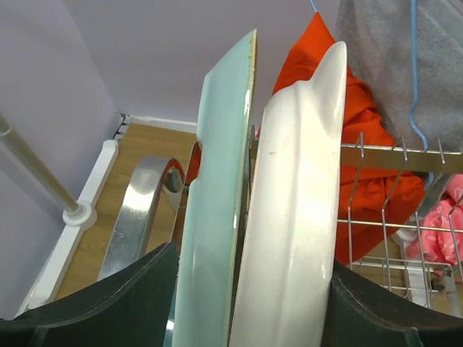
Question: The orange-red cloth at x=374, y=186 left of the gripper? True or false?
Answer: false

Question: distance left right from fingers to the grey cloth at x=459, y=56 in cm?
Answer: The lateral offset of the grey cloth at x=459, y=56 from the gripper fingertips is 15.9cm right.

Question: Give the along-axis distance from the fingertip plane to the orange-red cloth at x=374, y=186. Answer in cm.
Answer: Along the gripper's pointing direction, the orange-red cloth at x=374, y=186 lies ahead of the fingertips by 16.6cm.

